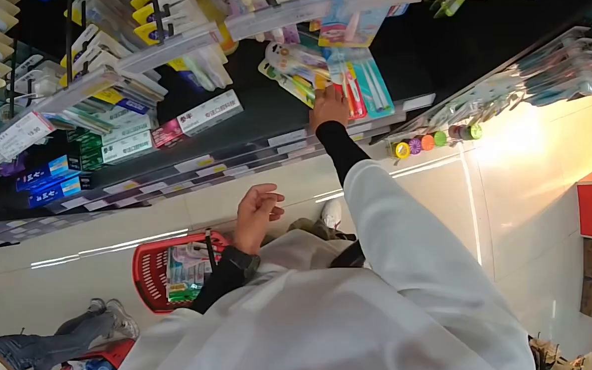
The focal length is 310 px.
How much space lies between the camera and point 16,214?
0.692 m

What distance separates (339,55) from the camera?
0.710 m

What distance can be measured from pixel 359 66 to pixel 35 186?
945 millimetres

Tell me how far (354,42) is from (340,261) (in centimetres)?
35.9

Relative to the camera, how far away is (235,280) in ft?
1.567

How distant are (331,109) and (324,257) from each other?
301mm

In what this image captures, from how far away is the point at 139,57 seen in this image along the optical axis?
23.5cm

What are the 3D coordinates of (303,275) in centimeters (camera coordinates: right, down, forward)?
(1.2, 12.6, 41.7)

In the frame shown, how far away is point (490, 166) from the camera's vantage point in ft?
5.516

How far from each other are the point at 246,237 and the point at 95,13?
0.422m

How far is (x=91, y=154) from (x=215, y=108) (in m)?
0.356

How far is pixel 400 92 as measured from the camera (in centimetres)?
72.0

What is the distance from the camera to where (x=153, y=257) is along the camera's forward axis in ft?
4.123

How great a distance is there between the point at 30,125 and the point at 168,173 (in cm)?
49.9

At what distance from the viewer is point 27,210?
0.685m

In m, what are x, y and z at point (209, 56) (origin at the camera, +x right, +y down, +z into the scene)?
(-0.111, -0.171, 0.372)

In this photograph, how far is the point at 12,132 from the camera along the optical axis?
23.7cm

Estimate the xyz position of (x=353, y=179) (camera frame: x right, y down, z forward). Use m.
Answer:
(0.083, -0.007, 0.441)
